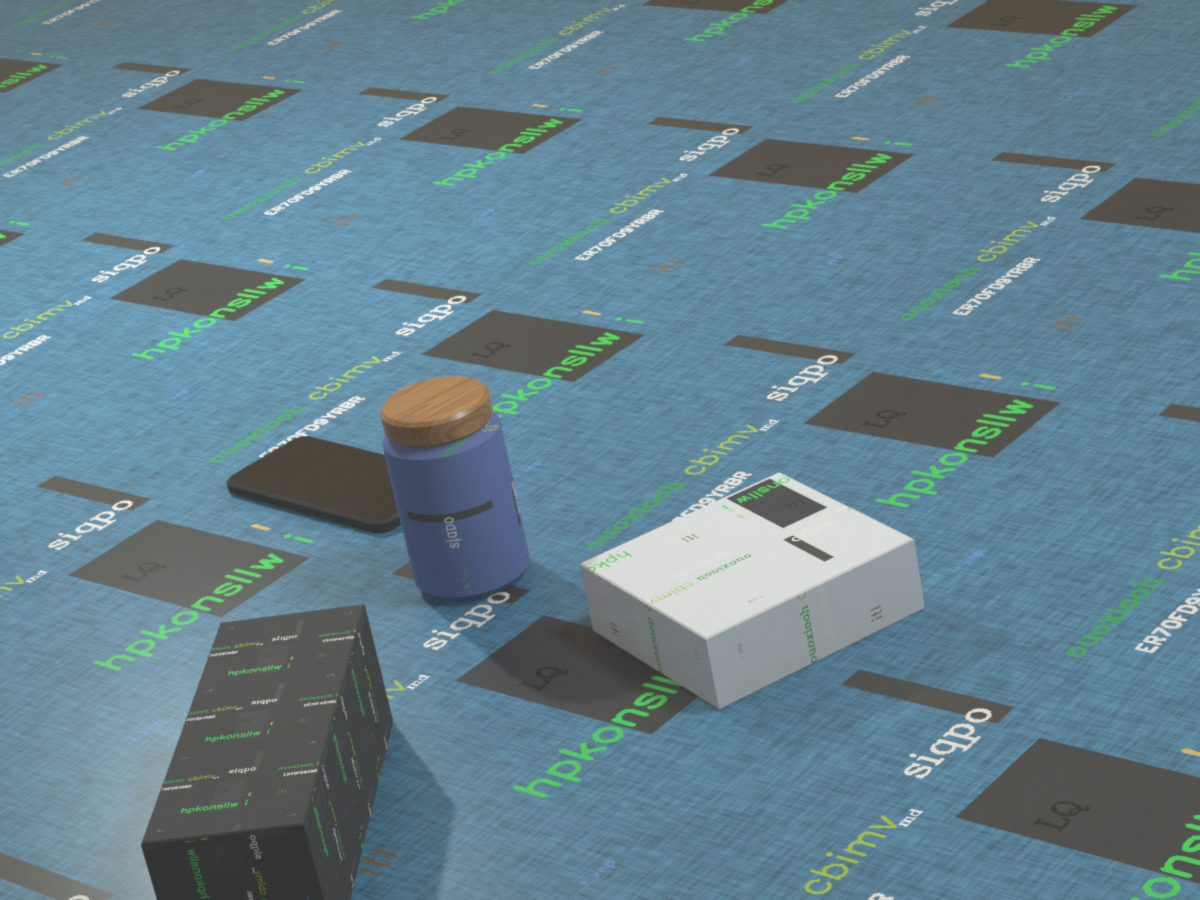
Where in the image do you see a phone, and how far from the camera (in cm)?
(323,483), 177.5 cm

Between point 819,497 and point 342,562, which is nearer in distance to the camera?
point 819,497

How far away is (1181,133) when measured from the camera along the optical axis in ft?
6.737

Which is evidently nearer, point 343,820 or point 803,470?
point 343,820

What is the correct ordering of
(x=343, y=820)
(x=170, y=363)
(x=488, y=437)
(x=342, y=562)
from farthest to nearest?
(x=170, y=363), (x=342, y=562), (x=488, y=437), (x=343, y=820)

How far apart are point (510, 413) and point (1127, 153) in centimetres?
49.6

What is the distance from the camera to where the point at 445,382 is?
1.619m

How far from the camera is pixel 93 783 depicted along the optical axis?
1.520 metres

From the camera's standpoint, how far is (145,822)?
1476mm

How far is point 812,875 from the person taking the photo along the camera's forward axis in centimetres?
133.0

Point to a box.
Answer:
(274,763)

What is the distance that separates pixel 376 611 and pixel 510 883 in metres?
0.299

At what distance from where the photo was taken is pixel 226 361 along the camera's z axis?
1.996 meters

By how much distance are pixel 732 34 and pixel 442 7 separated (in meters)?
0.334

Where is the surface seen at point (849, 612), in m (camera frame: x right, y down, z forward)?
(0.126, 0.082, 1.500)

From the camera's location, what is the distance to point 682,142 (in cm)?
221.9

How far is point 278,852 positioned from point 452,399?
1.149 feet

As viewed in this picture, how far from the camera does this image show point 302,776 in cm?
134.9

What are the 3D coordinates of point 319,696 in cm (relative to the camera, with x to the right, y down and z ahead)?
(-13.3, 11.7, 141.3)
